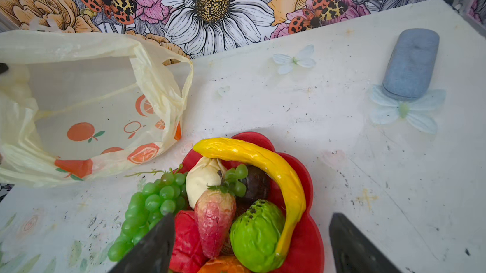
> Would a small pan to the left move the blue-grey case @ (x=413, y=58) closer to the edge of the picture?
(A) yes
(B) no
A
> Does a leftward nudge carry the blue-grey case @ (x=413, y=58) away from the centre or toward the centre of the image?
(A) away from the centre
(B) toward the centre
B
